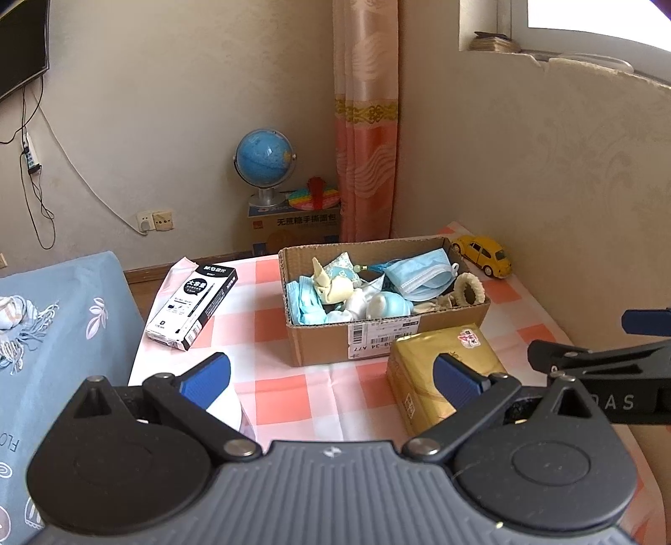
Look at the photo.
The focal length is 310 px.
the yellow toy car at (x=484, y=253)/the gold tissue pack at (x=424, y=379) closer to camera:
gold tissue pack
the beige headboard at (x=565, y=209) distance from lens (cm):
33.2
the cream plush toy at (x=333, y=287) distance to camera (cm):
35.6
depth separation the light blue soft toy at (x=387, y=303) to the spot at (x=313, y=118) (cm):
78.5
